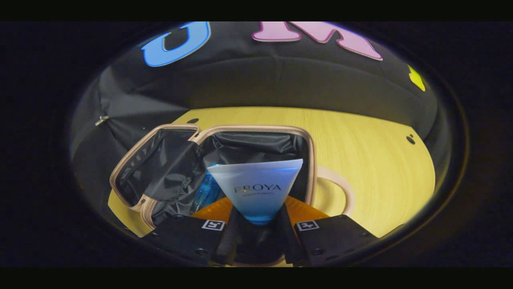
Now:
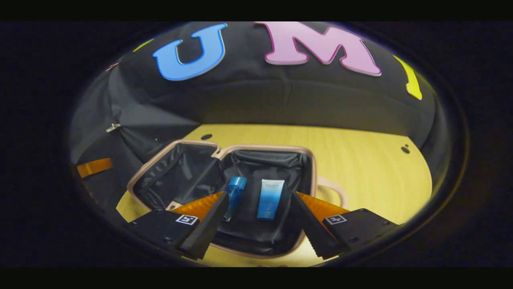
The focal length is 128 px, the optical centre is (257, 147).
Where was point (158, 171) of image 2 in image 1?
[137, 160]
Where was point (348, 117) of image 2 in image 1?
[350, 100]
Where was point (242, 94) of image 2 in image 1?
[229, 73]
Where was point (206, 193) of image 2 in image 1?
[180, 184]
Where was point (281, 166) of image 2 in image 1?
[271, 151]
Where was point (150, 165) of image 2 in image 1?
[130, 155]
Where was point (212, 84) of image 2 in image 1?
[197, 65]
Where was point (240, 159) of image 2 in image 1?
[223, 143]
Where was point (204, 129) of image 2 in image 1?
[192, 114]
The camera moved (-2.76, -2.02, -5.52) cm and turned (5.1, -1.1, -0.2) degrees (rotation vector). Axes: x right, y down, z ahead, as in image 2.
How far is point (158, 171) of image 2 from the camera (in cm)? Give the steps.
Match in image 1: (137, 160)
Lens distortion: too large to triangulate
Depth by eye: about 30.2 cm
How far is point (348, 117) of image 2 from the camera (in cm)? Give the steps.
Match in image 1: (350, 100)
Lens distortion: too large to triangulate
Depth by eye: about 38.2 cm
